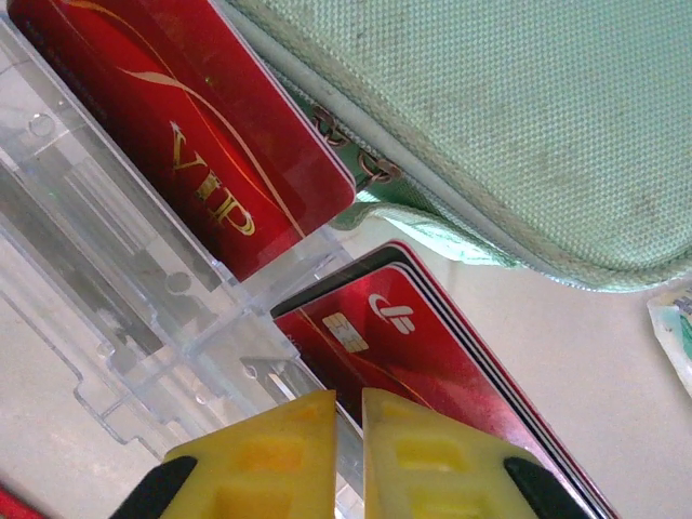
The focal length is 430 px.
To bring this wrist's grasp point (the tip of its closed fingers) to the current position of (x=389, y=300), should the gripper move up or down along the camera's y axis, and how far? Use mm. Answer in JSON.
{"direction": "up", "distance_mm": 26}

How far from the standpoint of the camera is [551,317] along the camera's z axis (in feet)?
0.68

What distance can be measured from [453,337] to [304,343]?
38 mm

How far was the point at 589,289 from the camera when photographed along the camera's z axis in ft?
0.37

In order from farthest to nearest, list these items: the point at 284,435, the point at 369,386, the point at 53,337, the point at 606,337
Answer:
the point at 606,337 → the point at 53,337 → the point at 369,386 → the point at 284,435

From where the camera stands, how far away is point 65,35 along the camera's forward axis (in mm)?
92

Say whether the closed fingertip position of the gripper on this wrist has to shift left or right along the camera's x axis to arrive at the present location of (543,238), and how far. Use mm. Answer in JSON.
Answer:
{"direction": "right", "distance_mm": 48}

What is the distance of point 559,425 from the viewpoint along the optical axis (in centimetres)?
20.9

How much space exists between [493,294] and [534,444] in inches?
5.00

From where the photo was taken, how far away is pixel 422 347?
0.08 metres

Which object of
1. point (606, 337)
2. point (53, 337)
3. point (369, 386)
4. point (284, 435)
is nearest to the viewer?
point (284, 435)

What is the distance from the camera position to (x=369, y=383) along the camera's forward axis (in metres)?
0.10

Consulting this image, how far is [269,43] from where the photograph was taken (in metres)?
0.10

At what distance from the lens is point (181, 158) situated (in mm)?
95

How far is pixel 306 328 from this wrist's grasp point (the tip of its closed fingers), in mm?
21

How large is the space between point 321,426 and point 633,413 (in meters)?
0.21

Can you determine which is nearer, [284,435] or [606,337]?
[284,435]

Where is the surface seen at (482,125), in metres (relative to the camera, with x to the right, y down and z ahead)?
(0.034, -0.033, 0.104)

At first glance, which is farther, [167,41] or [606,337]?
[606,337]

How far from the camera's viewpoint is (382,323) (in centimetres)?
8.3

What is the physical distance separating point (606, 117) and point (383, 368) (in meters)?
0.09

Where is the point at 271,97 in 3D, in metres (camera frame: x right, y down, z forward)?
(-0.013, -0.029, 0.075)

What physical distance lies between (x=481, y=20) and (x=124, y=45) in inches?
3.23

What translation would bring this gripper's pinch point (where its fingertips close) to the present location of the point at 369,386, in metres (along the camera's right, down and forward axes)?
(0.004, -0.005, 0.002)

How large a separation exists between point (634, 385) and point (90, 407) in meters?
0.26

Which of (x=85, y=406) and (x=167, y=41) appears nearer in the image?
(x=167, y=41)

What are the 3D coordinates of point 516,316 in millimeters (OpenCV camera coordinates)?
(83, 27, 203)
